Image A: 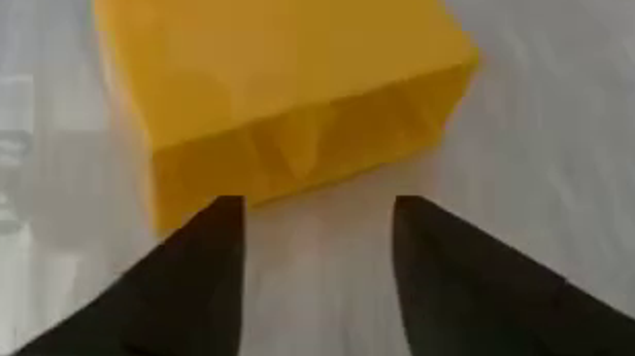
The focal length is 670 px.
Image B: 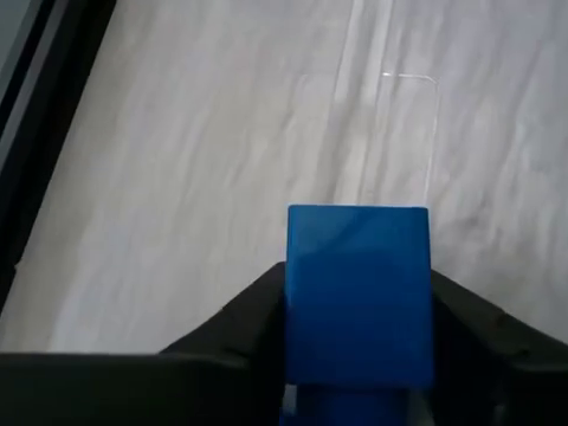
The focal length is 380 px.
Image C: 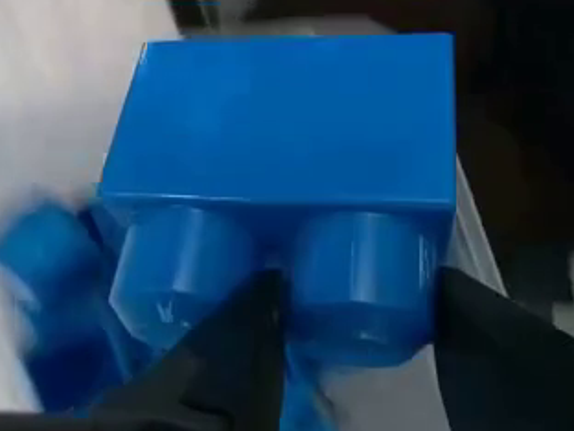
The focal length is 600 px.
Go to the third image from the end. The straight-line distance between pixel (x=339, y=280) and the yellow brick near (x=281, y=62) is 4.5 cm.
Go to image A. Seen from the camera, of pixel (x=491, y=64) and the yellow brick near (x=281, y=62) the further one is pixel (x=491, y=64).
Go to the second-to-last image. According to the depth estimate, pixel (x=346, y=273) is 8.3 cm from the camera.
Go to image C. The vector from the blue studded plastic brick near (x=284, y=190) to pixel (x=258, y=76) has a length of 2.7 cm.
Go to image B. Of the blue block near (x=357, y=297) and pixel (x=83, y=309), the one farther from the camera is pixel (x=83, y=309).
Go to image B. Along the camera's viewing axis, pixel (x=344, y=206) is 8.7 cm out.
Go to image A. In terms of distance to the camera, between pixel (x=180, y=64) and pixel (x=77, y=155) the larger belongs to pixel (x=77, y=155).
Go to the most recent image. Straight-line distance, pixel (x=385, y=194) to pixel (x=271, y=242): 2.3 cm.
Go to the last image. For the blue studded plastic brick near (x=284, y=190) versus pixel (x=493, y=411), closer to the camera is pixel (x=493, y=411).
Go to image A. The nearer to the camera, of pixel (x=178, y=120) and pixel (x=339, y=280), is pixel (x=178, y=120).
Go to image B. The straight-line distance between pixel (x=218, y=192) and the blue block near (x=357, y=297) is 6.7 cm.
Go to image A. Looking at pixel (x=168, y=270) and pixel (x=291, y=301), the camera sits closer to pixel (x=168, y=270).
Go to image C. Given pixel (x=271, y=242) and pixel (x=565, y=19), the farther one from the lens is pixel (x=565, y=19).
